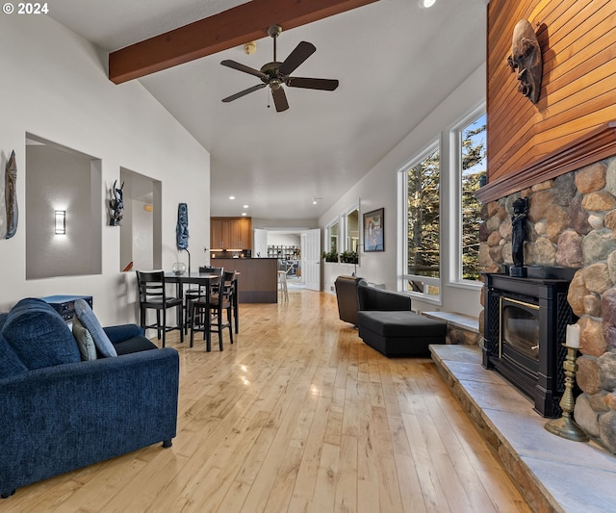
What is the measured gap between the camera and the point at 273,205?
1127 cm

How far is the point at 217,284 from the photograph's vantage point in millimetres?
4227

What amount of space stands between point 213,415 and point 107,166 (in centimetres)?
280

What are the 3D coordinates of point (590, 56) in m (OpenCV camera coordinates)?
(1.42, -1.00, 1.70)

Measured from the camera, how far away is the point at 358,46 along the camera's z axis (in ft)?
10.4

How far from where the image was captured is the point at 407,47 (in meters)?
3.15

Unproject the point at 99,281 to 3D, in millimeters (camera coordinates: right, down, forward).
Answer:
(-2132, 256, 3469)

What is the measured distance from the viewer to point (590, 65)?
1693 mm

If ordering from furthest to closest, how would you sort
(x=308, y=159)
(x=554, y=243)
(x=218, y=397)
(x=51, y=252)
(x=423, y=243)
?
(x=308, y=159) → (x=423, y=243) → (x=51, y=252) → (x=218, y=397) → (x=554, y=243)

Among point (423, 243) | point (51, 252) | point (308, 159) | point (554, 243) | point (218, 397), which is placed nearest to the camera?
point (554, 243)

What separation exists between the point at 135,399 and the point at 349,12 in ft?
10.4

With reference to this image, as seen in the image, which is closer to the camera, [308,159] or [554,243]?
[554,243]

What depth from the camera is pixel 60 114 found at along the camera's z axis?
9.69 ft

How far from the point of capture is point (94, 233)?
3533mm

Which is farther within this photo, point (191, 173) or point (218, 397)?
point (191, 173)

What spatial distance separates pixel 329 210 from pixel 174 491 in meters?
10.7

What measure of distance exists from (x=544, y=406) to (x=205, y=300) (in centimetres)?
356

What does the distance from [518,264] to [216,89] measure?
360 cm

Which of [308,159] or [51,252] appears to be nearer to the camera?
[51,252]

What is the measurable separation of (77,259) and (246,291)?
14.0ft

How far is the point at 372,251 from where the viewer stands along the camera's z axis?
277 inches

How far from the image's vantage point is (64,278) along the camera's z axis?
3.04m

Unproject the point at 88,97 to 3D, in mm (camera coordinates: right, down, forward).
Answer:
(-2124, -1534, 3273)
